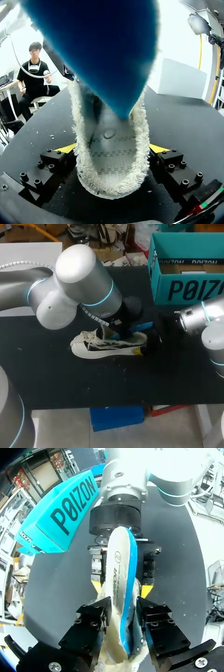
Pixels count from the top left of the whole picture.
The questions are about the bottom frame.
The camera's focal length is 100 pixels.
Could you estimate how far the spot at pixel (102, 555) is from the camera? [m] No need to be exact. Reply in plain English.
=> The camera depth at the spot at pixel (102, 555) is 0.19 m.
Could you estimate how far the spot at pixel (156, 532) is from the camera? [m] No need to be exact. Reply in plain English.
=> The camera depth at the spot at pixel (156, 532) is 0.25 m.
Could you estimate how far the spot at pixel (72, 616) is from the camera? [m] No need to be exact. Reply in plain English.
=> The camera depth at the spot at pixel (72, 616) is 0.22 m.
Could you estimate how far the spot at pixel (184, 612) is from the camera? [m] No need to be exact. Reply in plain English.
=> The camera depth at the spot at pixel (184, 612) is 0.15 m.
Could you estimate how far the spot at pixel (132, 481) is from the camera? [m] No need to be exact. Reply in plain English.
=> The camera depth at the spot at pixel (132, 481) is 0.12 m.
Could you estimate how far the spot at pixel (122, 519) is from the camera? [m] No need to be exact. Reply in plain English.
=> The camera depth at the spot at pixel (122, 519) is 0.09 m.
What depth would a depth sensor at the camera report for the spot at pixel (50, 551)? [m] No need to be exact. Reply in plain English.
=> The distance between the lens and the spot at pixel (50, 551) is 0.33 m.
